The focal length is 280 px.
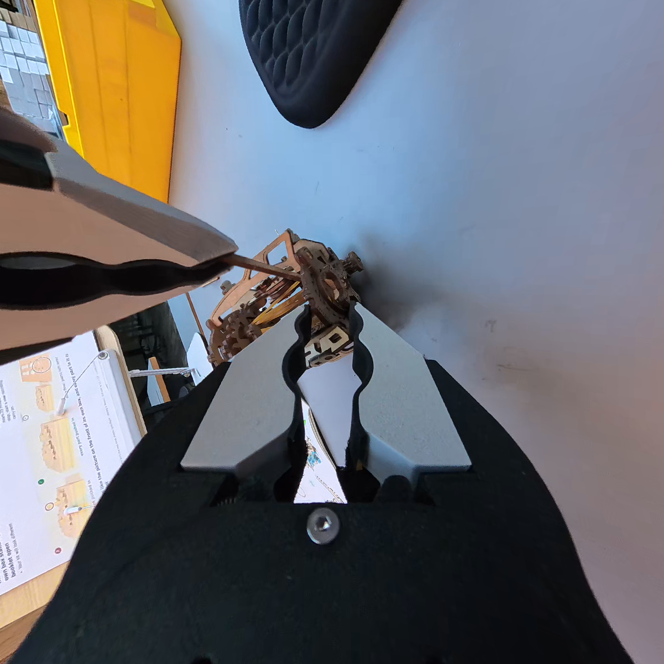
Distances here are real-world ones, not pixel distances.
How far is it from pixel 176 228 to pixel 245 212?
0.20m

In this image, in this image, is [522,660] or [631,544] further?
[631,544]

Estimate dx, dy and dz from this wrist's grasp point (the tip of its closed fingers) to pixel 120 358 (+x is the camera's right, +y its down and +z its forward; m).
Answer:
(-0.317, 0.054, 0.266)

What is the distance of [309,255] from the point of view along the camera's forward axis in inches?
5.49

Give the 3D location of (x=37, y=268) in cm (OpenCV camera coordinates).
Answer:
(-9.7, -2.1, 9.2)

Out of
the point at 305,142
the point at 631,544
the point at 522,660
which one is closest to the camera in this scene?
the point at 522,660

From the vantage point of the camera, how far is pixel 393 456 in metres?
0.07

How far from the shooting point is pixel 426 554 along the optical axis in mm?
47

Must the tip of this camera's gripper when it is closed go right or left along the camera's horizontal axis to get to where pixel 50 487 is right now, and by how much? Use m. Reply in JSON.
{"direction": "left", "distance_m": 0.360}

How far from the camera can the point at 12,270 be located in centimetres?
8.7

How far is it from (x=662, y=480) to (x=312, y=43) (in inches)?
9.70

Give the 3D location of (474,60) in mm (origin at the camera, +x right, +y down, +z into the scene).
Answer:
(58, -110, 112)

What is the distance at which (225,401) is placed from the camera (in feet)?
0.26

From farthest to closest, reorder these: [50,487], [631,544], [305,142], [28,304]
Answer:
[50,487]
[305,142]
[631,544]
[28,304]

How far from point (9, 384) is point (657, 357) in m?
0.62

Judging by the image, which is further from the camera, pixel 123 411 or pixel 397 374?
pixel 123 411

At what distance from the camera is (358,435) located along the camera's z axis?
75 mm

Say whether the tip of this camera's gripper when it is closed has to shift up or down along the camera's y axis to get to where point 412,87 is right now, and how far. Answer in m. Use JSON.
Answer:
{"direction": "up", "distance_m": 0.102}

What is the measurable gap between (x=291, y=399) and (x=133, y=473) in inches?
1.54

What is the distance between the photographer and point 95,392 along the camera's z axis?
1.290 feet

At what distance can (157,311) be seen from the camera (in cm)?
447.3

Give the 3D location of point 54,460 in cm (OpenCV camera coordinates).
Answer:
(-36.4, 16.8, 36.5)

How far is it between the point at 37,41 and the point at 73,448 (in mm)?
3431

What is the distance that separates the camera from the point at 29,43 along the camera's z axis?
2047mm

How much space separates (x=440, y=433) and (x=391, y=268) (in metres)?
0.11

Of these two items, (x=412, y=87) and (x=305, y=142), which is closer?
(x=412, y=87)

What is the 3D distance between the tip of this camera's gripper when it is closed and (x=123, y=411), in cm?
39.2
